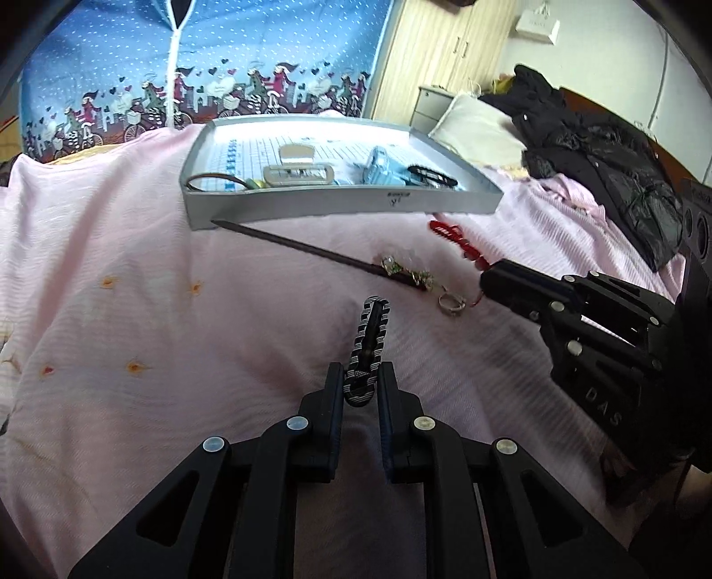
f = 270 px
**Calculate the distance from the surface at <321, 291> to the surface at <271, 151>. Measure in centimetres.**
~23.9 centimetres.

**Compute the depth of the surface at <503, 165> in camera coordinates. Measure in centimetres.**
~62.8 centimetres.

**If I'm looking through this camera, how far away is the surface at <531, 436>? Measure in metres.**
~0.115 metres.

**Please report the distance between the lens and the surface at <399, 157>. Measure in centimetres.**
~36.0 centimetres.

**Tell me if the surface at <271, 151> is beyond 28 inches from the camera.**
Nope.

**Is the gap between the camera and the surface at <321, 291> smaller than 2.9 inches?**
Nope.

